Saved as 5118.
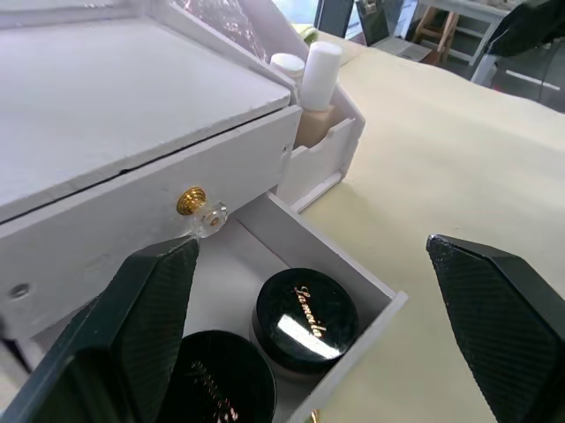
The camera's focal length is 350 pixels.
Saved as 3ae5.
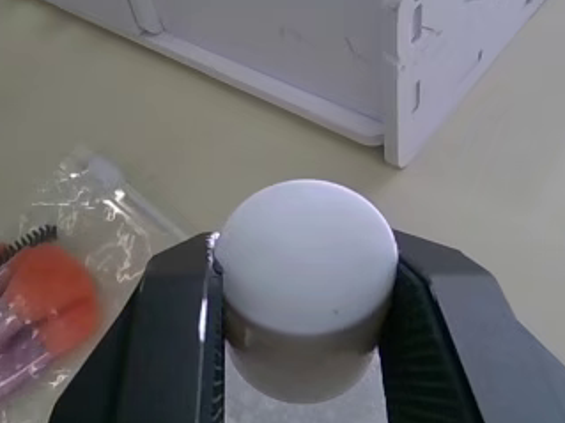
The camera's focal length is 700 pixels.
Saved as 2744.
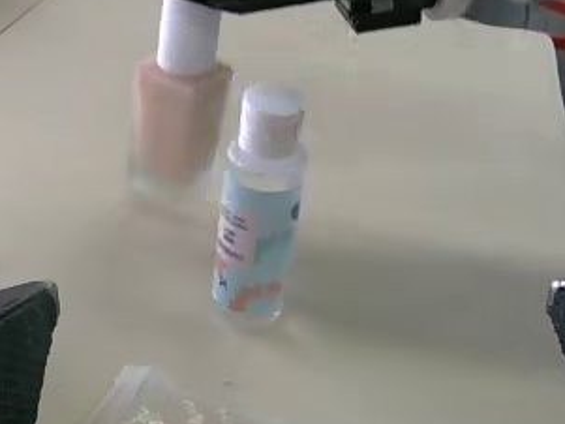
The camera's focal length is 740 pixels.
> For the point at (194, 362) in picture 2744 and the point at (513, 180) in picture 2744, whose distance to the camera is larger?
The point at (513, 180) in picture 2744
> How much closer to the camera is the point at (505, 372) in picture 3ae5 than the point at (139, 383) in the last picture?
215 millimetres
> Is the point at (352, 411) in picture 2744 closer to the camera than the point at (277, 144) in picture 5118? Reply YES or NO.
NO
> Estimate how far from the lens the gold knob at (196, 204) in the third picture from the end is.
147 millimetres
